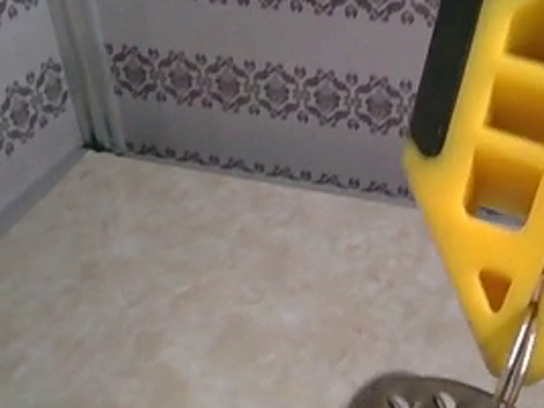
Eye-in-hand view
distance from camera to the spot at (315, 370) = 25.9 inches.
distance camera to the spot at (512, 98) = 4.5 inches.
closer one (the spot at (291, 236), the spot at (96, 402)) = The spot at (96, 402).
